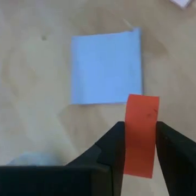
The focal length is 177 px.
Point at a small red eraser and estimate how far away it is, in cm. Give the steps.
Pixel: (141, 133)
Edge pixels: (136, 176), (143, 95)
Size in pixels = sqrt((143 - 136)**2 + (176 - 95)**2) = 81 px
True size ~ 4.7 cm
Distance from the camera = focal length * true size / size in pixels = 177 * 4.7 / 81 = 10.3 cm
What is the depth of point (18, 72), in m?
0.228
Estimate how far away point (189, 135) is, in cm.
16.2
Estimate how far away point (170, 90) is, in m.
0.171
